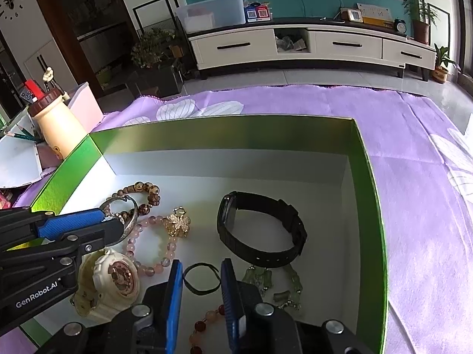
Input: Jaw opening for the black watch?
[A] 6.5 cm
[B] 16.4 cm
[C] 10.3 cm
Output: A
